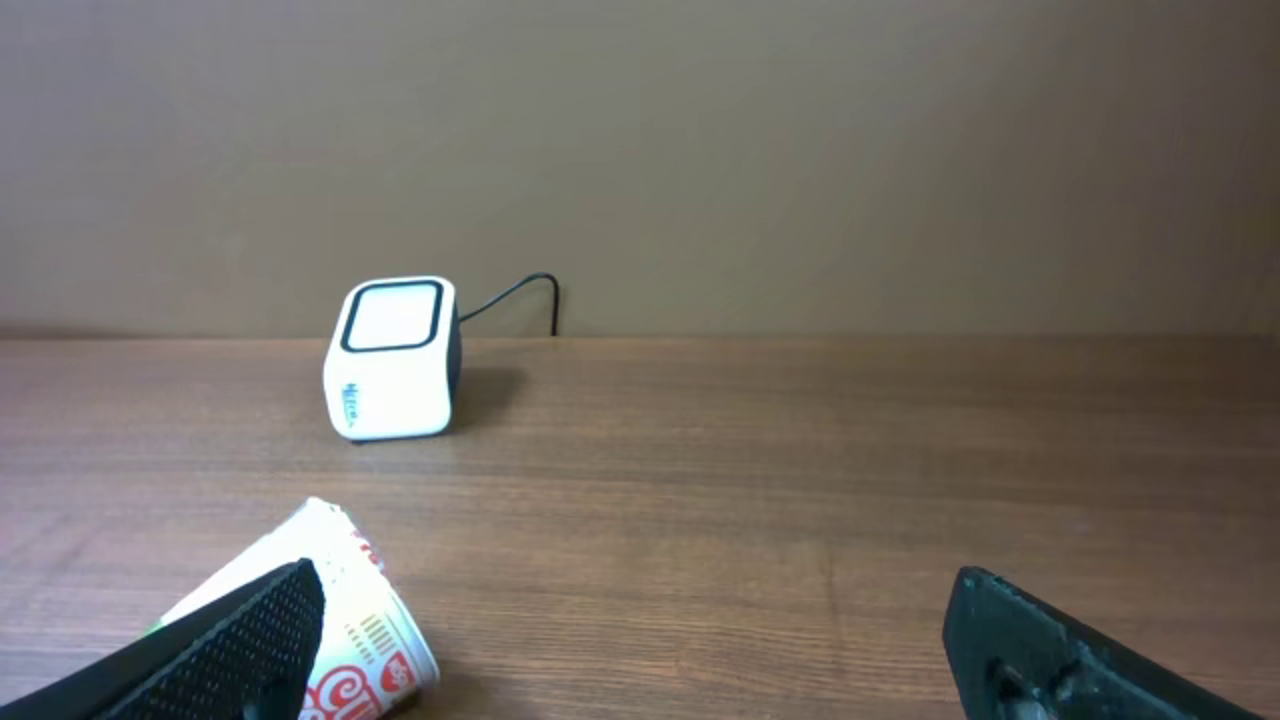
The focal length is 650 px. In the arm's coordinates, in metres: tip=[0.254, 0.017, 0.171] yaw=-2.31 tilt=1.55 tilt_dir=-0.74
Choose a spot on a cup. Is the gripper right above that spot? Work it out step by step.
Cup: at (375, 663)
Going straight down, the gripper lands: below the image
Gap right in the image ≈ -0.102 m
Gap up in the image ≈ 0.097 m
Image right, in the arm's axes = (cos(yaw), sin(yaw)) = (cos(-2.31), sin(-2.31)) = (-0.674, -0.739)
Image up, in the arm's axes = (-sin(yaw), cos(yaw)) = (0.739, -0.674)
Move = gap right * image right + gap up * image up = -0.102 * (-0.674, -0.739) + 0.097 * (0.739, -0.674) = (0.140, 0.010) m
Goal = tip + move = (0.254, 0.017) + (0.140, 0.010) = (0.394, 0.027) m
Distance to move = sqrt(0.140^2 + 0.010^2) = 0.140 m
Lined up (within 0.02 m)? 0.140 >= 0.02, so no
